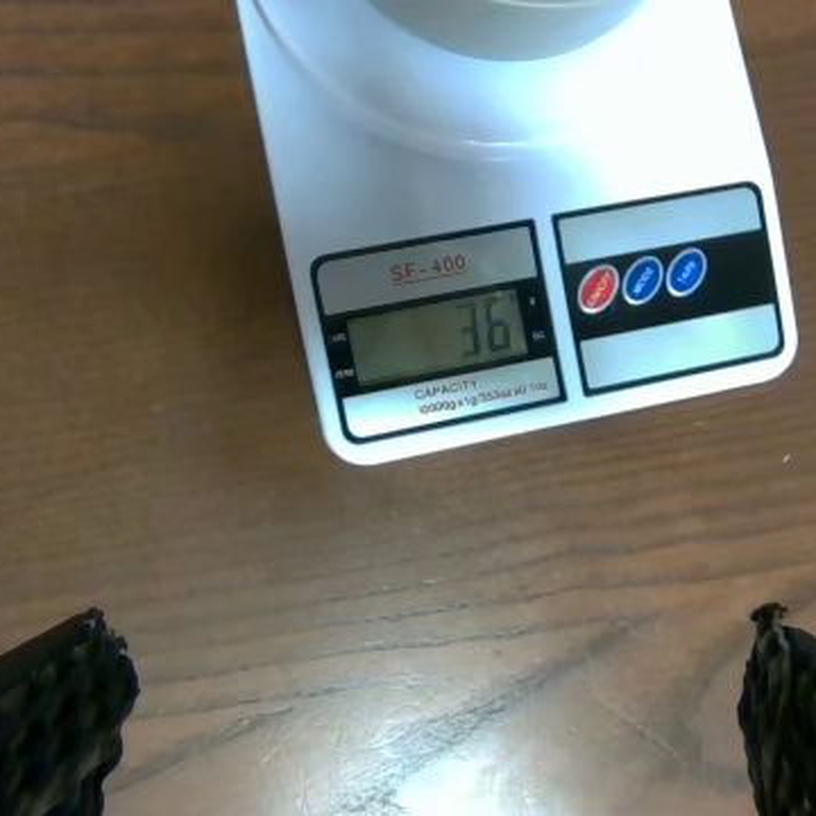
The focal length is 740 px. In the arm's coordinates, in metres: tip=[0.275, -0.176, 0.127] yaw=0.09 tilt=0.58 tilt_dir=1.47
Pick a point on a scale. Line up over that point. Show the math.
Scale: pixel (493, 227)
Where the gripper would land: (387, 566)
Offset right in the image ≈ 0.028 m
Offset up in the image ≈ 0.101 m
Image right, in the arm's axes = (cos(yaw), sin(yaw)) = (cos(0.09), sin(0.09)) = (0.996, 0.090)
Image up, in the arm's axes = (-sin(yaw), cos(yaw)) = (-0.090, 0.996)
Move = offset right · image right + offset up · image up = 0.028 · (0.996, 0.090) + 0.101 · (-0.090, 0.996) = (0.019, 0.103) m
Target = tip + move = (0.275, -0.176) + (0.019, 0.103) = (0.294, -0.073) m
Distance to move = √(0.019² + 0.103²) = 0.105 m
Lined up before the move (within 0.02 m)? 0.105 ≥ 0.02, so no
